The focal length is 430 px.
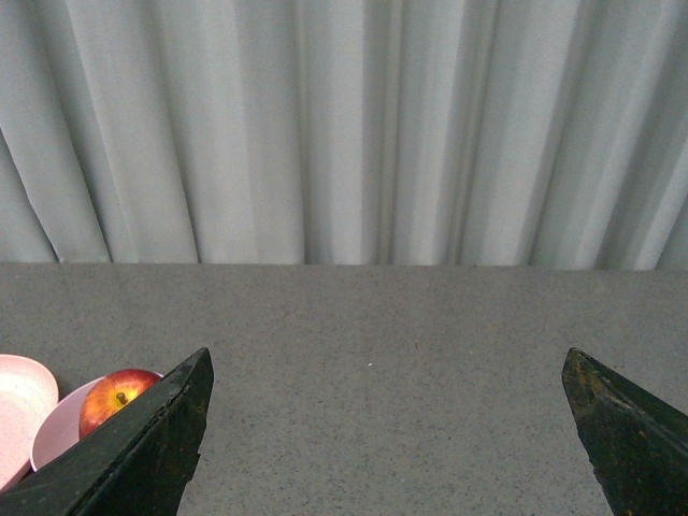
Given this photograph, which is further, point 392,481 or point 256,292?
point 256,292

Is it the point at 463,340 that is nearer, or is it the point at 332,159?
the point at 463,340

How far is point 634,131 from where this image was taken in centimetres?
59.2

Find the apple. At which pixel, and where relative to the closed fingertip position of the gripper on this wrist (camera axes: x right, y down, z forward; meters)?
(116,397), offset (-0.186, 0.082, 0.231)

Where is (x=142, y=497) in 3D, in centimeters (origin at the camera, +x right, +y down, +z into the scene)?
(-3.4, 4.0, 7.2)

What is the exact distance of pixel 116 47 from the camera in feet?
1.69

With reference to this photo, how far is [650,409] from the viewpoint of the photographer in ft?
0.25

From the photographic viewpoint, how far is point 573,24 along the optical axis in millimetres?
524

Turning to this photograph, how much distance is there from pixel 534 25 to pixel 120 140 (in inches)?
22.04

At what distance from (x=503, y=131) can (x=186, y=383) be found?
63.3 cm

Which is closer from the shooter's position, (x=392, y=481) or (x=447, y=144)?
(x=392, y=481)

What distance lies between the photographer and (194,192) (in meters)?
0.65

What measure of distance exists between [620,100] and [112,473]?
2.310 ft

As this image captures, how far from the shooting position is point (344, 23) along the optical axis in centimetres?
52.2

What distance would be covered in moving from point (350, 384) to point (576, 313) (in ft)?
1.13

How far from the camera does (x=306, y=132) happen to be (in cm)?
61.7

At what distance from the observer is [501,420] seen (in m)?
0.43

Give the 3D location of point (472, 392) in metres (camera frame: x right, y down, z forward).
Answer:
(0.140, 0.142, 0.466)
